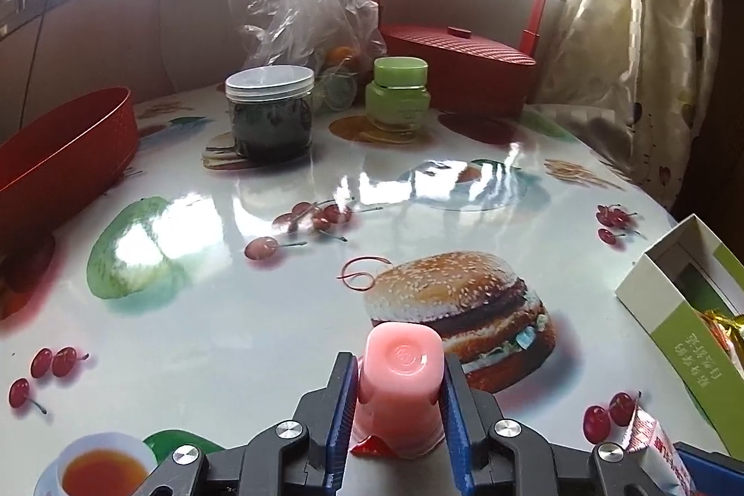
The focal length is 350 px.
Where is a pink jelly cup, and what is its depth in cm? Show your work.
Pixel: (400, 379)
Endpoints: (358, 389), (439, 391)
Apparent size = √((439 - 358)² + (391 - 389)²) = 81 px
True size ≈ 2.4 cm
Depth = focal length × true size / apparent size = 350 × 2.4 / 81 = 10.4 cm
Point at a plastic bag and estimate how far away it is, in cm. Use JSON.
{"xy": [297, 0], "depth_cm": 24.0}
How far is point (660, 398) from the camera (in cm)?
14.2
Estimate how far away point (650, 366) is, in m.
0.156
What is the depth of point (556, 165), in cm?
30.0
